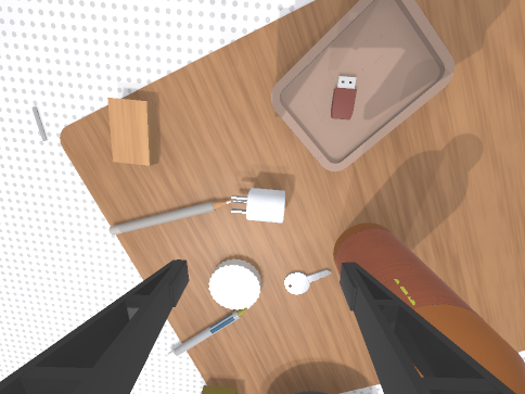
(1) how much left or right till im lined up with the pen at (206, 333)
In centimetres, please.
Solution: 7.3 left
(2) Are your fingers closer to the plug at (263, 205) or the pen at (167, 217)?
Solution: plug
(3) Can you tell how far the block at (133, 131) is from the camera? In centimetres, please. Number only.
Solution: 22.4
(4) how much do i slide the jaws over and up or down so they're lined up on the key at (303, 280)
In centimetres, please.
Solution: 3.6 right, 10.2 down
